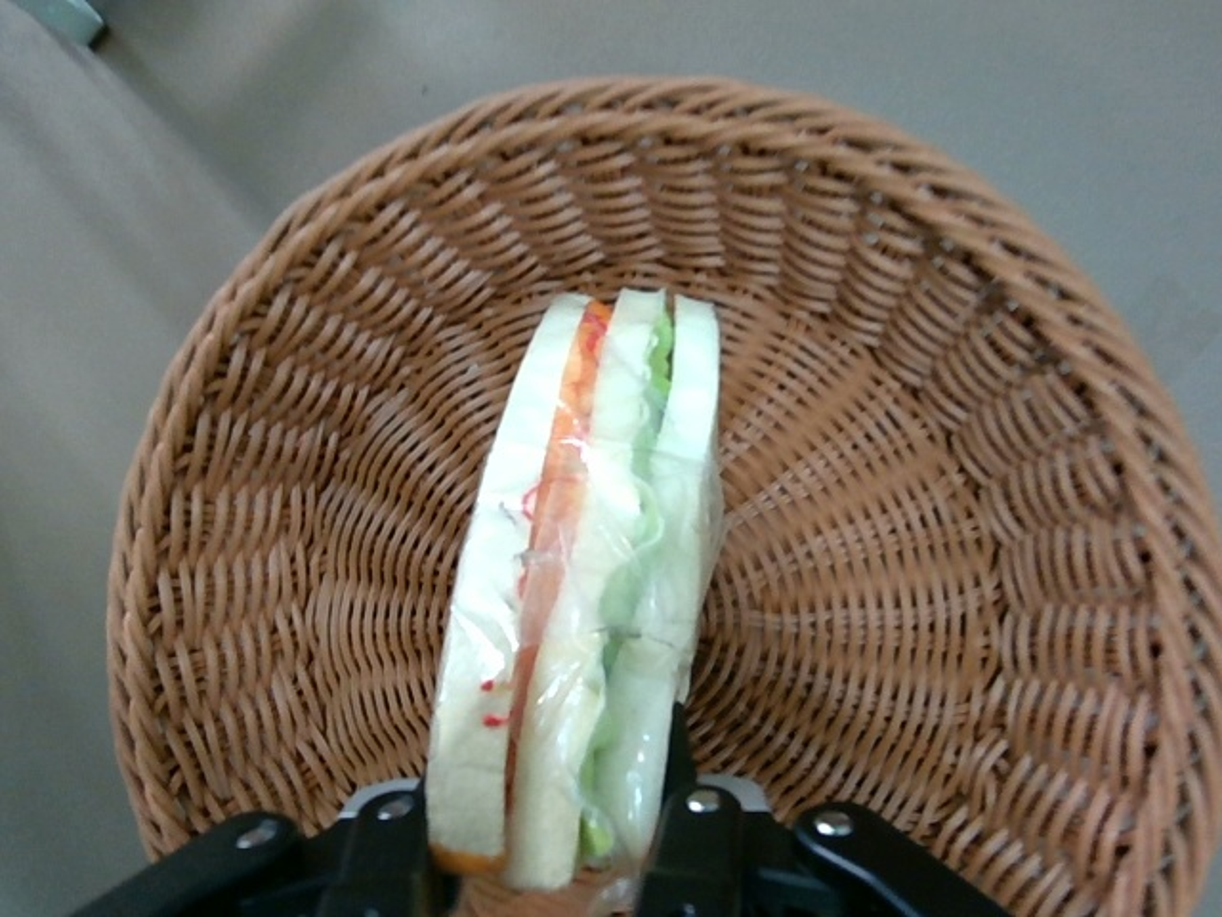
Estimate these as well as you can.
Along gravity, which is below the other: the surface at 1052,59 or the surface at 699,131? the surface at 1052,59
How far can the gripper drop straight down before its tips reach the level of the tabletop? about 7.7 cm
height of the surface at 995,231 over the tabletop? about 5.7 cm
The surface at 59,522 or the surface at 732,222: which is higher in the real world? the surface at 732,222
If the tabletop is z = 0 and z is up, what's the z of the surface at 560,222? about 3.1 cm
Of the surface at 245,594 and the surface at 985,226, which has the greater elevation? the surface at 985,226
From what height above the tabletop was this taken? about 23.7 cm
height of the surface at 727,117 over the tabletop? about 5.5 cm
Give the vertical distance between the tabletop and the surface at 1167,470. about 5.8 cm
